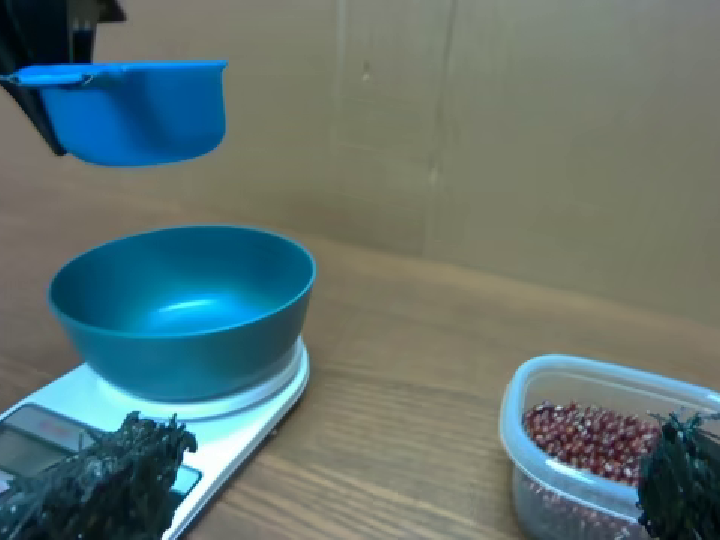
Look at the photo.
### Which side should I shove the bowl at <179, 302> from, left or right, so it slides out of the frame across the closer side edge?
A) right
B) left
A

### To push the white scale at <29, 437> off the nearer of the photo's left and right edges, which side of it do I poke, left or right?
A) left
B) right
B

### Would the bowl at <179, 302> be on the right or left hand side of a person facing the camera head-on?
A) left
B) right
B

